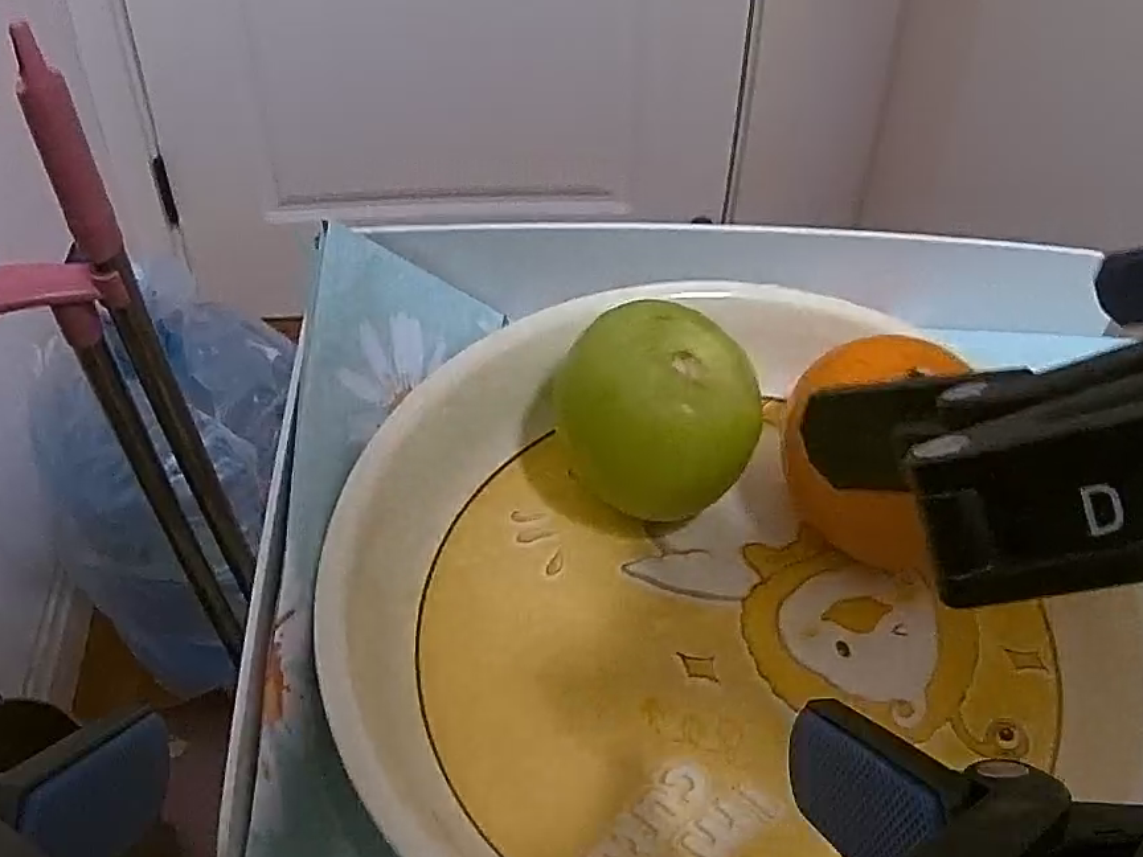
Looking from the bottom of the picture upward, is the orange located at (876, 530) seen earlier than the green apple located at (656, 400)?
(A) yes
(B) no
A
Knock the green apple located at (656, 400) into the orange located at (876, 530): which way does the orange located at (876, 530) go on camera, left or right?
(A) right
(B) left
A
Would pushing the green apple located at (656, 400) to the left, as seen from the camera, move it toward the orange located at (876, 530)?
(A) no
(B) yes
A
